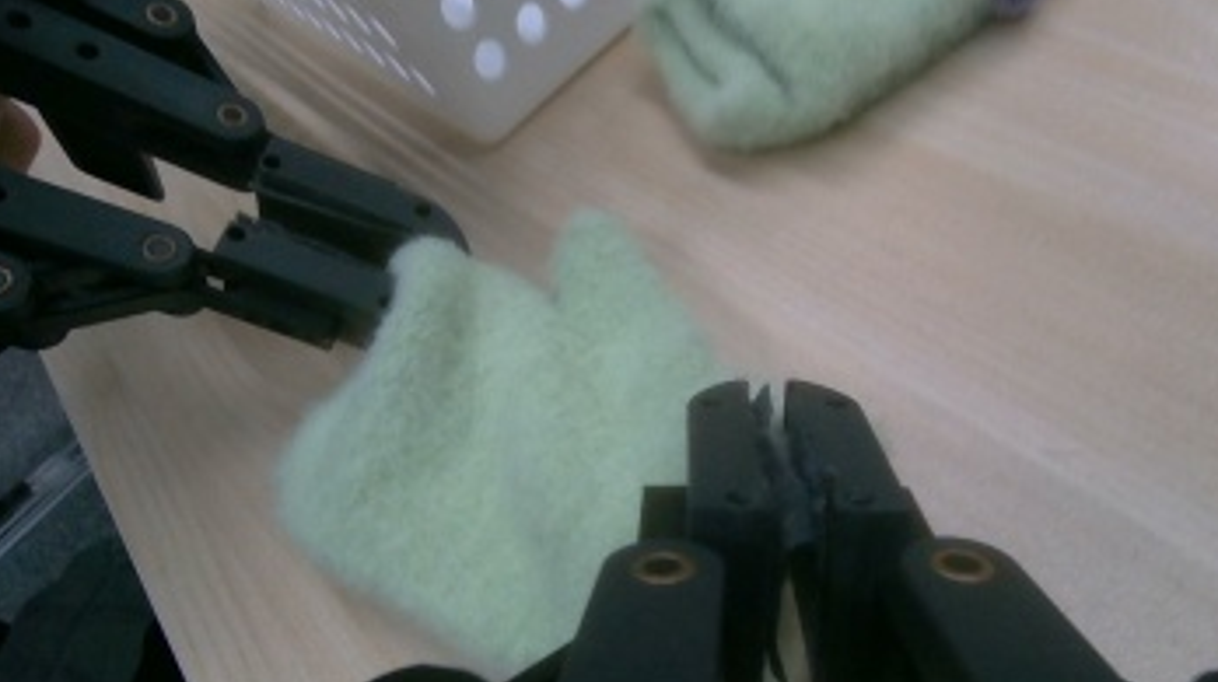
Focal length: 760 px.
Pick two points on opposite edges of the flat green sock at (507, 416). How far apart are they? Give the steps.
Actual size ≈ 8.9 cm
Edges: (383, 600), (628, 238)
Size in the image = sqrt((628 - 383)^2 + (600 - 238)^2) = 437 px
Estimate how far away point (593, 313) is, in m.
0.160
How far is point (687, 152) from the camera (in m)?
0.191
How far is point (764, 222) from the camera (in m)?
0.172
